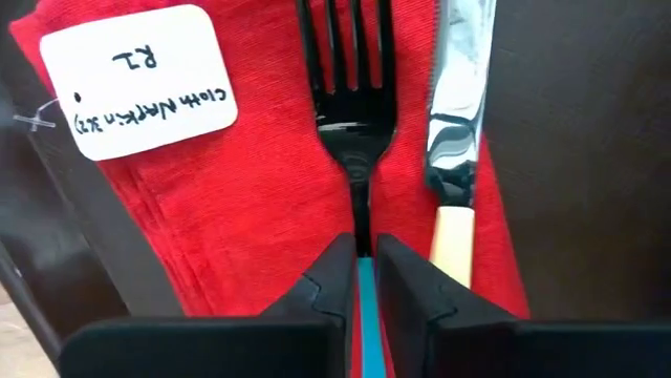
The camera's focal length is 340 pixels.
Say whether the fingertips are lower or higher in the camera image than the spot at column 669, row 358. The fingertips are higher in the camera image.
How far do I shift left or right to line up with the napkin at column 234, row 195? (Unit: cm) Around 4.6 centimetres to the left.
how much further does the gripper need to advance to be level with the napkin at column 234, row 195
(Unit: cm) 1.4 centimetres or so.
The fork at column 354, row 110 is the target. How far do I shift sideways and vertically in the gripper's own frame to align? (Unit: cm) Move 0.5 centimetres to the left and 4.3 centimetres up.
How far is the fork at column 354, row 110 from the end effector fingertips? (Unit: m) Something like 0.045 metres.
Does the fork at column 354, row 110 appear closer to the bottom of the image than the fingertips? No.
